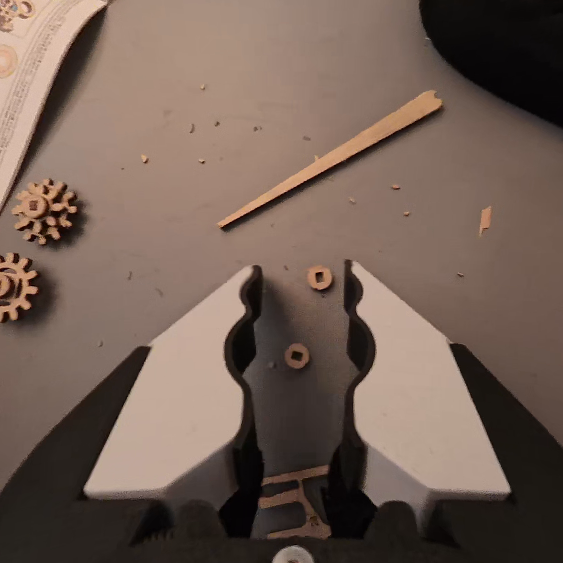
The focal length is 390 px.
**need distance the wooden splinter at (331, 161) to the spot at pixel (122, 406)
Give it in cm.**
12.3 centimetres

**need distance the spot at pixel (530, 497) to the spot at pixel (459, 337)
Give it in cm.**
9.3 centimetres

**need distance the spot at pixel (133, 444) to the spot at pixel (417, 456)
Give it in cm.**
5.2 centimetres

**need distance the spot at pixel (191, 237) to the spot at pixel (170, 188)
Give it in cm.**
2.4 centimetres

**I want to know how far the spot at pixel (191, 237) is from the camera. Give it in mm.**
170 millimetres

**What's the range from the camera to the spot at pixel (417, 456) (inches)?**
2.6 inches

